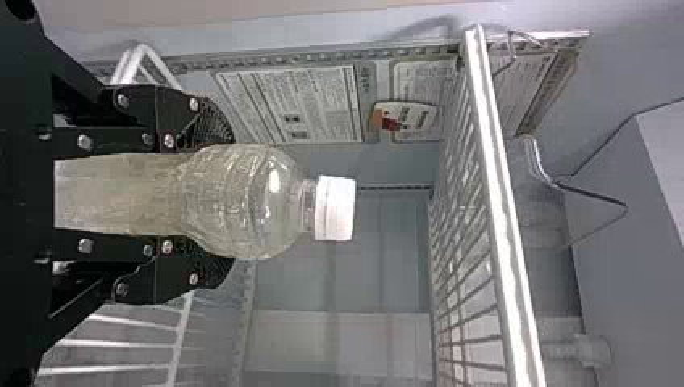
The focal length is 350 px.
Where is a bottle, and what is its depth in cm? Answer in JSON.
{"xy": [226, 195], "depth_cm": 13.7}
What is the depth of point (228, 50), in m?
0.319
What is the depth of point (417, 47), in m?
0.307
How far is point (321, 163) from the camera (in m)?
0.503
